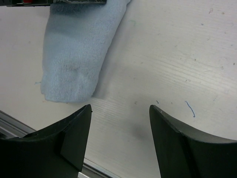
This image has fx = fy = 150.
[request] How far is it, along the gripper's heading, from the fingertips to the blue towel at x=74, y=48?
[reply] 73 millimeters forward.
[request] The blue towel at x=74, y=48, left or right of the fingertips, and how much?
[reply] That's 56 millimeters left.
